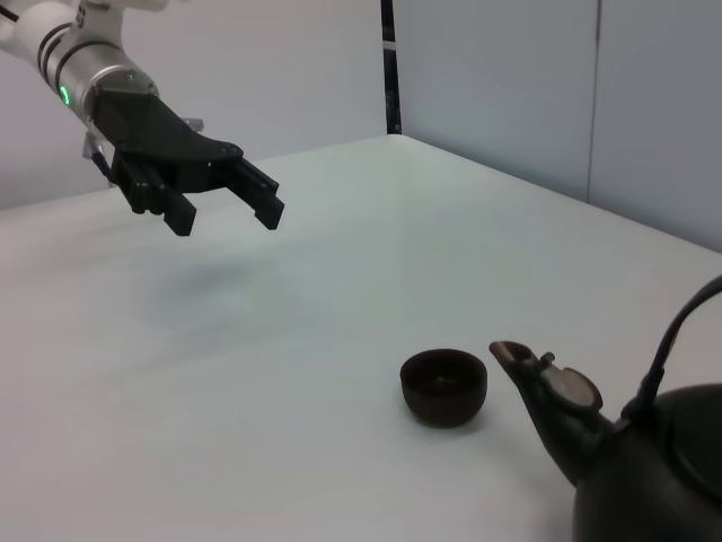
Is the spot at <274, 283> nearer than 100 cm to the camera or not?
yes

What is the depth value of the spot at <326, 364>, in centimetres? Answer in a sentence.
The spot at <326, 364> appears at a camera distance of 47.2 cm.

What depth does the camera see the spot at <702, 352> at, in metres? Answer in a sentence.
Measured from the camera, the spot at <702, 352> is 0.459 m away.

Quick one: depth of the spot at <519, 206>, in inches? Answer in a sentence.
The spot at <519, 206> has a depth from the camera of 28.6 in.

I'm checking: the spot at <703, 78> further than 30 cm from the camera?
yes

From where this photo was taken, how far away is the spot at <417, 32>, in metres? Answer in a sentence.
The spot at <417, 32> sits 0.929 m from the camera.

